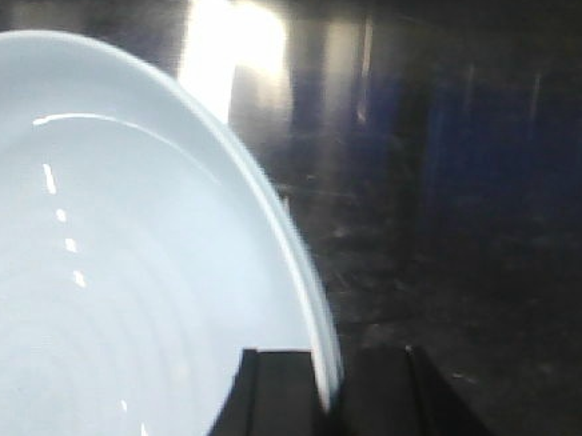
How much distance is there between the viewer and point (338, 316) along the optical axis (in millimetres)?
322

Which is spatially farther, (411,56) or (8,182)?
(411,56)

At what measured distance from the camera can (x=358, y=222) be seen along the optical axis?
14.22 inches

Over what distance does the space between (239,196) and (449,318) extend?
0.183m

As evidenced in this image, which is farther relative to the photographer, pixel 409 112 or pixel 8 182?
pixel 409 112

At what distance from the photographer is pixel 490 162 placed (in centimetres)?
37.8

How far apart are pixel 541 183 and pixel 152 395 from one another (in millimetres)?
259

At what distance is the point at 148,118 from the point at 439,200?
21.6 cm

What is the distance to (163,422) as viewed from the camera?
0.592 ft

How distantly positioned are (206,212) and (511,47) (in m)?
0.340

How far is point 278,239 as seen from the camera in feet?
0.412

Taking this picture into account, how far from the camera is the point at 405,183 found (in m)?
0.377

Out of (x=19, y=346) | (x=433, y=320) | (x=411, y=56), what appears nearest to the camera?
(x=19, y=346)

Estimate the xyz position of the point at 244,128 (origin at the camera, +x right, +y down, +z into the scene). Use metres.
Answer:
(-0.030, -0.058, 0.431)

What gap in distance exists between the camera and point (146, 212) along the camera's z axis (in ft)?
0.633

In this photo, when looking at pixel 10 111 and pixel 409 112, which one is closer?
pixel 10 111

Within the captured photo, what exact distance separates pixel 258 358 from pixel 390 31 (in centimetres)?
41.2

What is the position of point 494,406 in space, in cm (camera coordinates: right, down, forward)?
(8.7, 8.1, 28.1)

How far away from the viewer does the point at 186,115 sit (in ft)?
0.541

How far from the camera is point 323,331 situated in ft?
0.357

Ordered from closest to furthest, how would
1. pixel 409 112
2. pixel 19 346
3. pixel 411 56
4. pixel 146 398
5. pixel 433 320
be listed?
pixel 146 398 < pixel 19 346 < pixel 433 320 < pixel 409 112 < pixel 411 56

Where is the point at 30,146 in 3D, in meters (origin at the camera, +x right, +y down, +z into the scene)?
(-0.080, -0.022, 0.210)

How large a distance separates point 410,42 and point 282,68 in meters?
0.094
